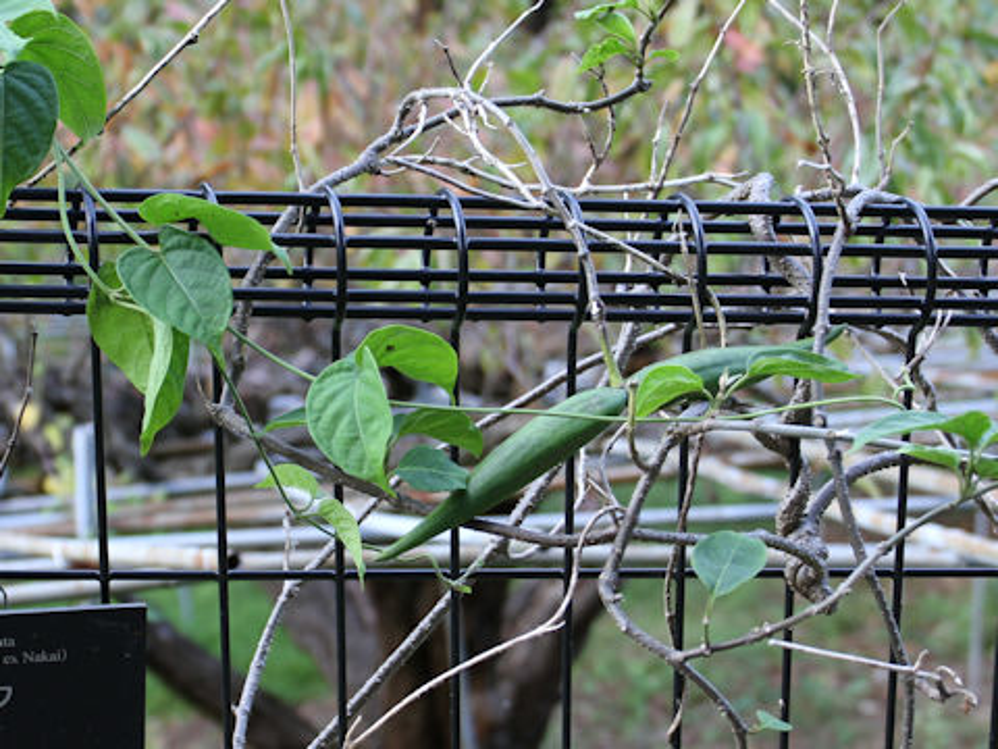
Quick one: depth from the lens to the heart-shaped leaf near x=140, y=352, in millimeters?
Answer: Approx. 783 millimeters
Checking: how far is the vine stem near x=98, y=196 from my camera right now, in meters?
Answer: Approx. 0.765 meters
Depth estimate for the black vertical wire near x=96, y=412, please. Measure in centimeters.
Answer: Approx. 86.4 centimeters
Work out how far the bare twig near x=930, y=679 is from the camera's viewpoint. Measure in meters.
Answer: Approx. 0.750 meters
